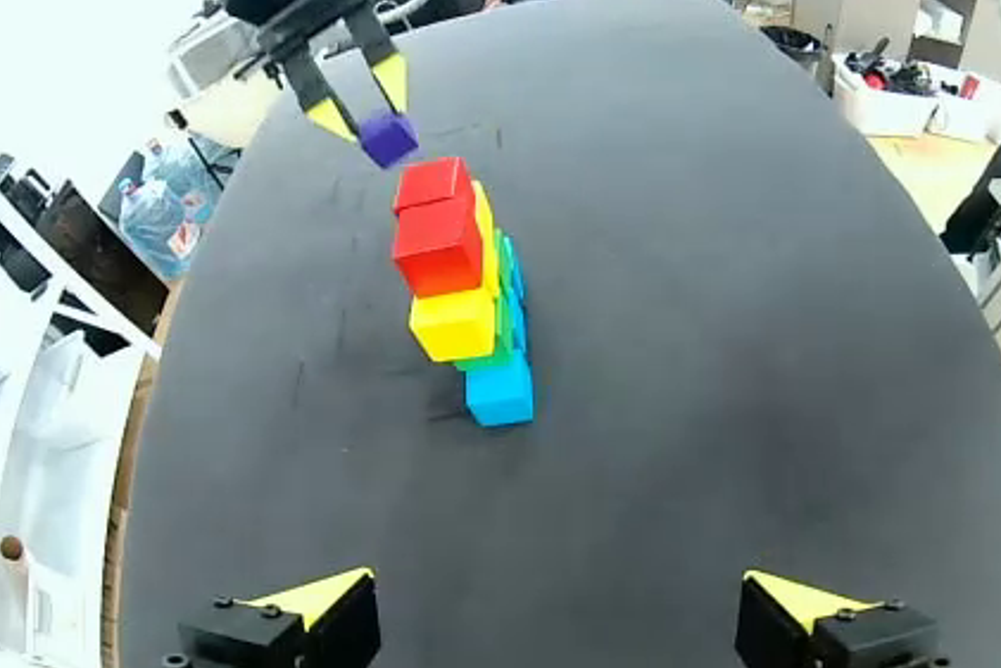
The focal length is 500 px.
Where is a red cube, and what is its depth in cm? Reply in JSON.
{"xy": [441, 253], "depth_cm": 19.1}
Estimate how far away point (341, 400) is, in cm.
30.4
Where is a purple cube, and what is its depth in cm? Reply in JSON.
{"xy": [386, 136], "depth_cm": 28.1}
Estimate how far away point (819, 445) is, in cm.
24.7
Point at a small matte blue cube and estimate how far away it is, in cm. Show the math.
Location: (498, 395)
Edges: (466, 396), (531, 385)
Size in the image = sqrt((531 - 466)**2 + (396 - 385)**2) = 66 px
Actual size ~ 3.5 cm
Distance = focal length * actual size / size in the image = 500 * 3.5 / 66 = 26.5 cm
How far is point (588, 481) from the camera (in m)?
0.259
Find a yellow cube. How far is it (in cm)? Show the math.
Location: (450, 324)
Edges: (414, 334), (495, 317)
Size in the image = sqrt((495 - 414)**2 + (334 - 317)**2) = 83 px
Actual size ~ 3.6 cm
Distance = focal length * actual size / size in the image = 500 * 3.6 / 83 = 21.7 cm
